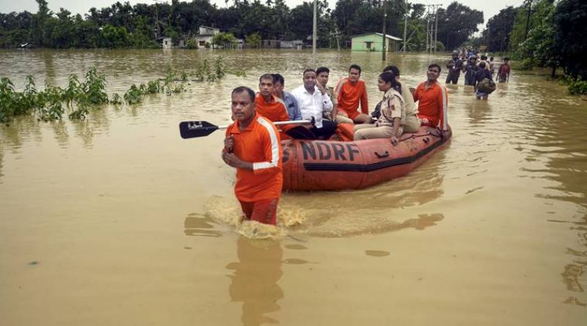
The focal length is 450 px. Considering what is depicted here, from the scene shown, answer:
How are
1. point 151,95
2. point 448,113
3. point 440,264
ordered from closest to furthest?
point 440,264
point 448,113
point 151,95

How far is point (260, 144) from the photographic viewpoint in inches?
148

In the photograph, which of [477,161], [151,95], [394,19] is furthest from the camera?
[394,19]

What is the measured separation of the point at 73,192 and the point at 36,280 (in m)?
2.11

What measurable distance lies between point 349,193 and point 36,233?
3338mm

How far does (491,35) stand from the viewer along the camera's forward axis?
70062 millimetres

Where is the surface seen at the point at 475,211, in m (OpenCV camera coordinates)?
(1.95, 0.52, 4.76)

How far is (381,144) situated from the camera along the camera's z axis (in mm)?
5809

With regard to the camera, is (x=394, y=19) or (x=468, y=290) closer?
(x=468, y=290)

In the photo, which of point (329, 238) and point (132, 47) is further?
point (132, 47)

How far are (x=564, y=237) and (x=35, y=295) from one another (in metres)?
4.45

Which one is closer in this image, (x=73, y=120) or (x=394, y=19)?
(x=73, y=120)

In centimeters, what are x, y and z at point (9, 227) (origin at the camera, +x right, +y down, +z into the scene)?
(-272, 62, 428)

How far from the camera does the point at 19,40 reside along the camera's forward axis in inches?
2361

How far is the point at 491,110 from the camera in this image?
1191 cm

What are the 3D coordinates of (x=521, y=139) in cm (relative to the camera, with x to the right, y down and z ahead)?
(419, -42, 819)

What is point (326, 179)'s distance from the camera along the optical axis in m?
5.30

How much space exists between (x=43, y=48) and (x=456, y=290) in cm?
6402

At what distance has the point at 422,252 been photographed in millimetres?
3859

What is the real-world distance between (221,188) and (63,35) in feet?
189

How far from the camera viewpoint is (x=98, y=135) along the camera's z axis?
27.1 ft

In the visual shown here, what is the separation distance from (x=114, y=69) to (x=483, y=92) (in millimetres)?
18737

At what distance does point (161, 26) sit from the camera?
63031 mm
